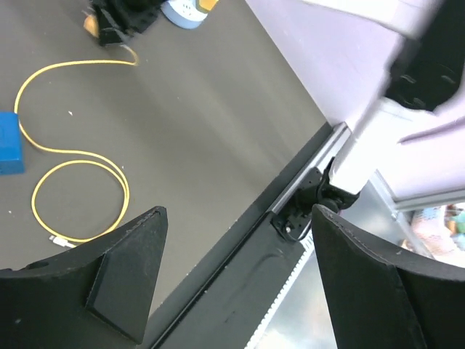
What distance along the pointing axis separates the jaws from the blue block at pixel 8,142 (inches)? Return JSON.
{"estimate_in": 5.8}
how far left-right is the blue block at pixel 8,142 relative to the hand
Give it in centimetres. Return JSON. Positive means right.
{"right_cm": -25.8}
